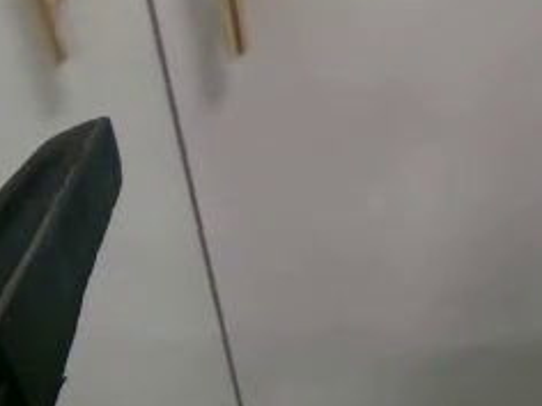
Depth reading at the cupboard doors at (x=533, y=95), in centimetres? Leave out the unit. 37.8
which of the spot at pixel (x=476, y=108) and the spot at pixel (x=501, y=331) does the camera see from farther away spot at pixel (x=501, y=331)
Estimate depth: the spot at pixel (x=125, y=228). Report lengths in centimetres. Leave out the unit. 45.0
